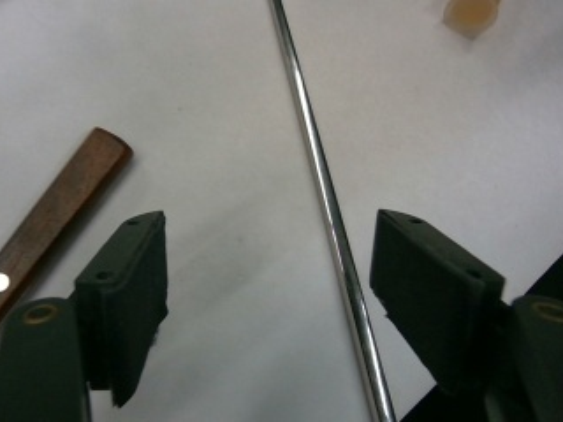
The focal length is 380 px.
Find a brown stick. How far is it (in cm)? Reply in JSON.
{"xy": [102, 155], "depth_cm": 13.3}
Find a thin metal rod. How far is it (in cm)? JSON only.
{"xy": [373, 378], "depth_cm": 14.0}
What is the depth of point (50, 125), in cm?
14.2
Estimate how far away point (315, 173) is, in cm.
15.3
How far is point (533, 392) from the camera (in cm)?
5.1
